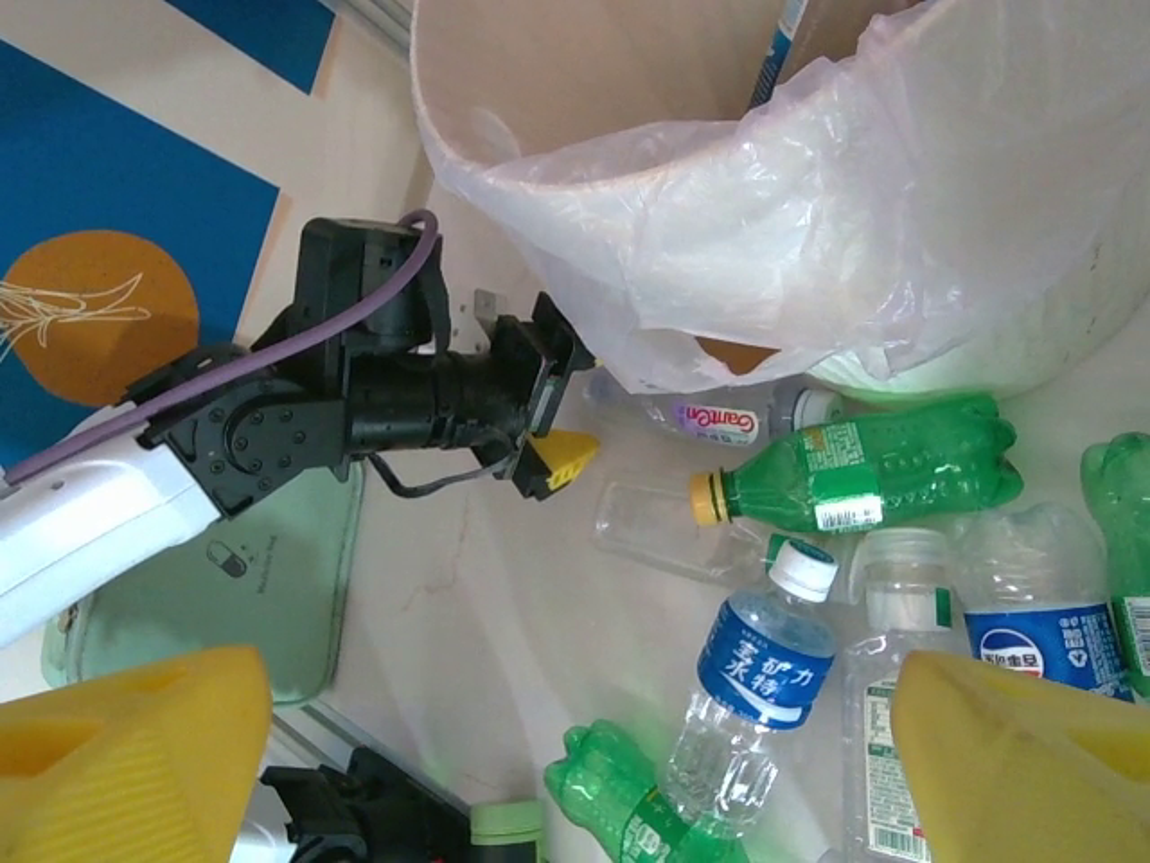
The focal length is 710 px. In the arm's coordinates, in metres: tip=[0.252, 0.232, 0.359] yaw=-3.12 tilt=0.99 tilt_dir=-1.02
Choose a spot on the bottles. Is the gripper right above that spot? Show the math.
Bottles: pixel (764, 675)
Going straight down, the gripper lands at: (998, 685)
Error right in the picture ≈ -0.093 m
Error up in the picture ≈ 0.005 m
Picture right, in the arm's axes = (cos(yaw), sin(yaw)) = (cos(-3.12), sin(-3.12)) = (-1.000, -0.022)
Picture up, in the arm's axes = (-sin(yaw), cos(yaw)) = (0.022, -1.000)
Move = error right × picture right + error up × picture up = -0.093 × (-1.000, -0.022) + 0.005 × (0.022, -1.000) = (0.093, -0.003) m
Target = tip + move = (0.252, 0.232) + (0.093, -0.003) = (0.345, 0.229) m
Distance to move = √(0.093² + (-0.003)²) = 0.093 m
Lined up (within 0.02 m)? 0.093 ≥ 0.02, so no
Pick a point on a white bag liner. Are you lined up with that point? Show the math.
White bag liner: pixel (845, 198)
Going straight down, the gripper lands at: (998, 685)
Error right in the picture ≈ 0.026 m (as if seen from straight overhead; perspective puts the point's pixel left of the landing spot)
Error up in the picture ≈ 0.104 m
Picture right, in the arm's axes = (cos(yaw), sin(yaw)) = (cos(-3.12), sin(-3.12)) = (-1.000, -0.022)
Picture up, in the arm's axes = (-sin(yaw), cos(yaw)) = (0.022, -1.000)
Move = error right × picture right + error up × picture up = 0.026 × (-1.000, -0.022) + 0.104 × (0.022, -1.000) = (-0.024, -0.105) m
Target = tip + move = (0.252, 0.232) + (-0.024, -0.105) = (0.228, 0.127) m
Distance to move = √((-0.024)² + (-0.105)²) = 0.108 m
Lined up (within 0.02 m)? 0.108 ≥ 0.02, so no
